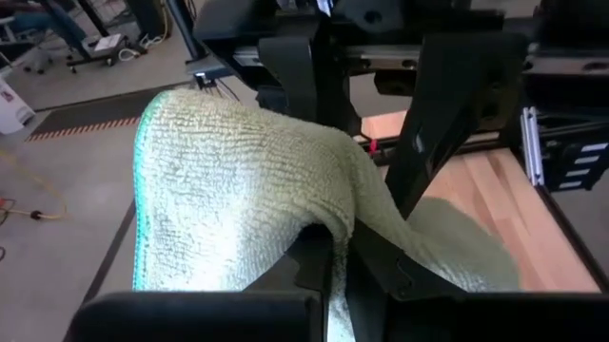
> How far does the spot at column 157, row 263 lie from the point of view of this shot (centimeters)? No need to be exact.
Roughly 11 cm.
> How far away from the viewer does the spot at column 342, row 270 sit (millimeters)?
Roughly 91 mm.
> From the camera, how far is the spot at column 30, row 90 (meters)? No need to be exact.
Roughly 3.71 m.
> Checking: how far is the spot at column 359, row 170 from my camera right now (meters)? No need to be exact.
Roughly 0.11 m.
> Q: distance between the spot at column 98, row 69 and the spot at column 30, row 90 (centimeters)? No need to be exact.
Roughly 84 cm.
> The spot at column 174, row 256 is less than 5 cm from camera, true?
No.
